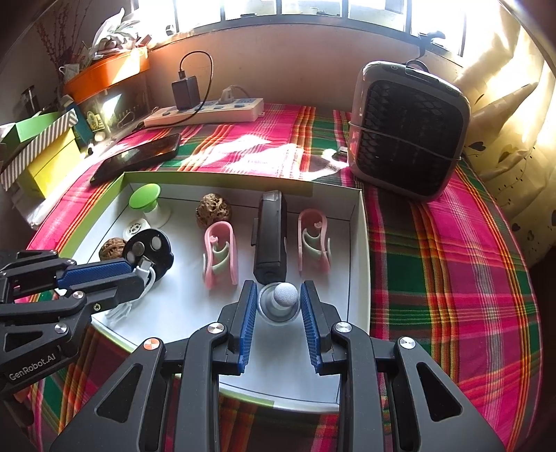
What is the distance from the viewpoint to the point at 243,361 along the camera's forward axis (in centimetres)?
6.9

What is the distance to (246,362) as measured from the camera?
75 millimetres

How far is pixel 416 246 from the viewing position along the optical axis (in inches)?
6.35

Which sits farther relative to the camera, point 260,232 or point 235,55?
point 235,55

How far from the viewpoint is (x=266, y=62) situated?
14.29 inches

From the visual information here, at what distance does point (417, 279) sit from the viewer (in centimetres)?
14.1

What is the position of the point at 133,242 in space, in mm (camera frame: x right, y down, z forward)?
(-105, 7, 132)

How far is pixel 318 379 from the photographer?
10.1 cm

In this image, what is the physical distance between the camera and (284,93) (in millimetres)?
409

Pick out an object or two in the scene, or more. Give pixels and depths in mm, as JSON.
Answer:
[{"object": "black bar", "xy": [270, 236], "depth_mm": 134}, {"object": "heater", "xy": [406, 134], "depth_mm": 149}, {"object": "small white mushroom-shaped light", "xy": [280, 301], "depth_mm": 101}]

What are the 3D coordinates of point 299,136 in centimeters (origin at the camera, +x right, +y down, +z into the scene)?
(3.4, -14.0, 28.9)

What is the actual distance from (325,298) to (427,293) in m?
0.087

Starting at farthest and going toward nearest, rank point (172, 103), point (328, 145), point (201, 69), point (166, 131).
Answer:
point (172, 103)
point (201, 69)
point (166, 131)
point (328, 145)

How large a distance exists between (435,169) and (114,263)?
0.269 m

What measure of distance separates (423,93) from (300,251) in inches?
6.60

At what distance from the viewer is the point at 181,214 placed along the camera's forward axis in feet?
0.610

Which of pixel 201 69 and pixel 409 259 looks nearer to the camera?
pixel 409 259

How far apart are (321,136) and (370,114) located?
14.3 cm
